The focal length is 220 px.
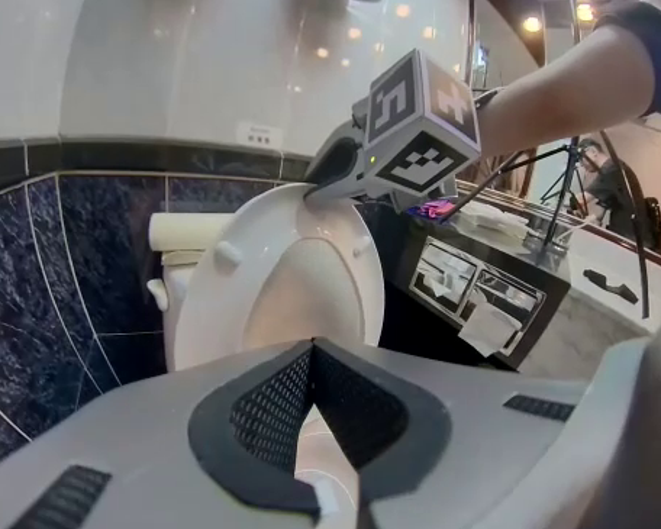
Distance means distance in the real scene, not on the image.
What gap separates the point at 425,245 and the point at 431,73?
0.503m

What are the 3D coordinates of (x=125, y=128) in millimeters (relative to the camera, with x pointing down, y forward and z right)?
(-230, 245, -363)

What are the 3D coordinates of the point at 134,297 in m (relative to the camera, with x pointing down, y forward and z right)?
(0.094, 0.402, -0.449)

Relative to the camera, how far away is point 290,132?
1.373 feet

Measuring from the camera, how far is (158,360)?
516 mm

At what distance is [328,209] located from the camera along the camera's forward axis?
30.5 centimetres

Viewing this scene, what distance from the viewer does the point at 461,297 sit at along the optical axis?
1.643 ft

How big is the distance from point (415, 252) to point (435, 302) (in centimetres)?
14.3

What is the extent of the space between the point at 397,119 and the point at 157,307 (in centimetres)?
60.0

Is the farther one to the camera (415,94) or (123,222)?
(123,222)

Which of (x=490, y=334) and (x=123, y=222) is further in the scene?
(x=490, y=334)

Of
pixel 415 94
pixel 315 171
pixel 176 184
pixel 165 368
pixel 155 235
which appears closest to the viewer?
pixel 415 94

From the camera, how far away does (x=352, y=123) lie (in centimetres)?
20.7

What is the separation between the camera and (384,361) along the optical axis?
3.55 inches

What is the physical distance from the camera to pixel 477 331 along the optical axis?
471mm

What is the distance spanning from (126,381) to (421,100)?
912mm

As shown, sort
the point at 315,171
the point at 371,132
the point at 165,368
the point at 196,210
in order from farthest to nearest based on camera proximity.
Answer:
1. the point at 165,368
2. the point at 196,210
3. the point at 315,171
4. the point at 371,132

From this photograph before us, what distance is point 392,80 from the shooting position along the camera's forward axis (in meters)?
0.125

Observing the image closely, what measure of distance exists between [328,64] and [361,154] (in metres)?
0.386

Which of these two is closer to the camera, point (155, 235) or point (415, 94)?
point (415, 94)

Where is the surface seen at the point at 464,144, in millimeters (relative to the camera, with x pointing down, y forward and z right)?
(-77, 122, 92)

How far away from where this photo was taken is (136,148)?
0.274m

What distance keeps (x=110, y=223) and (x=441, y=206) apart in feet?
2.716
